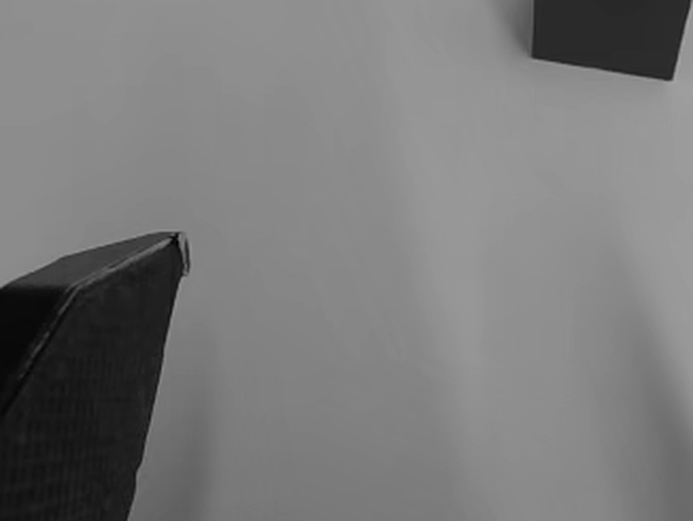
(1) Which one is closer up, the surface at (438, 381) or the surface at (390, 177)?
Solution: the surface at (438, 381)
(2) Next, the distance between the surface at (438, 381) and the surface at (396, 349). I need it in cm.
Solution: 0.9 centimetres
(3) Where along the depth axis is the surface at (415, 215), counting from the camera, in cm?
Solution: 15.9 centimetres
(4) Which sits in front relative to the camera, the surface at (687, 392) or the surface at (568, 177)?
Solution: the surface at (687, 392)
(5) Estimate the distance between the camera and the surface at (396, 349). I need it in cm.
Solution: 14.5 centimetres
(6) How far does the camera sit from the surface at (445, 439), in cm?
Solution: 13.6 centimetres
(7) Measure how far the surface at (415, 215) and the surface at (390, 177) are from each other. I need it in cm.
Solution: 1.1 centimetres
